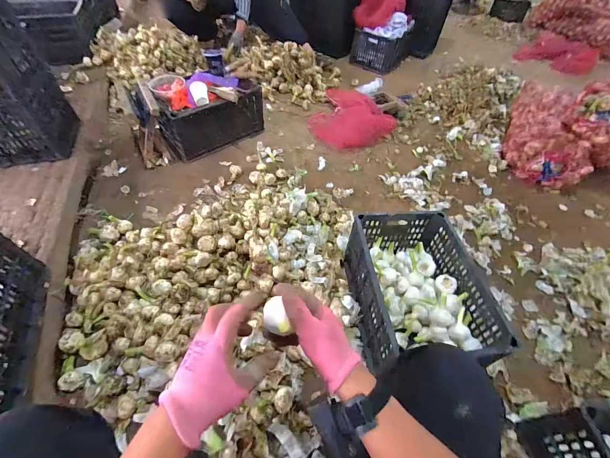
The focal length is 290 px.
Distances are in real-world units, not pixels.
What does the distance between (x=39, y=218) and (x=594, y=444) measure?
150.2 centimetres

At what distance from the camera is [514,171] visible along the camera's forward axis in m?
1.34

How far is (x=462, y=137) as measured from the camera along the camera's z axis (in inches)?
59.71

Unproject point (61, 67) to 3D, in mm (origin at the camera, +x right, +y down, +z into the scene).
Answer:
(-1218, -811, 1443)

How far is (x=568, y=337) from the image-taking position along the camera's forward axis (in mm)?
905

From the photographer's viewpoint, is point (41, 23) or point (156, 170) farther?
point (41, 23)

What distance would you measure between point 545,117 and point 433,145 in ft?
1.54

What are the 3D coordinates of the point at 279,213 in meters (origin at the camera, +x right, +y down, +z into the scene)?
(-0.093, -0.055, 1.038)

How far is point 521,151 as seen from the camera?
1296 millimetres

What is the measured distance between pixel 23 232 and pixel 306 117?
1248mm

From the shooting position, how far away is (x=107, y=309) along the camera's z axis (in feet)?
2.71

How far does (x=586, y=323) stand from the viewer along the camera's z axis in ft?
3.08

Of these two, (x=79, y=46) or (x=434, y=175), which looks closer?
(x=434, y=175)

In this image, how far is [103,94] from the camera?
4.842 feet

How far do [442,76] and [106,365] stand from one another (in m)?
2.38

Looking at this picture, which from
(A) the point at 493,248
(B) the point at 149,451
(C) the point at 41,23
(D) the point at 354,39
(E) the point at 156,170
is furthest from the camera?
(D) the point at 354,39

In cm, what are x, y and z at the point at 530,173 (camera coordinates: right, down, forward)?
(101.9, -25.0, 130.3)

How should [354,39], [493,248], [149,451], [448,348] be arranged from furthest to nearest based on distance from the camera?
1. [354,39]
2. [493,248]
3. [448,348]
4. [149,451]

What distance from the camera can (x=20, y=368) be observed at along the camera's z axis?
2.030ft

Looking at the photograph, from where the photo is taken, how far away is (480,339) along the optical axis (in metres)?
0.76

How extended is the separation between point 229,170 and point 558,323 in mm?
1302

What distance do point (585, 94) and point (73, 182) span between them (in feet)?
6.54

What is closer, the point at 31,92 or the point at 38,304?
the point at 38,304
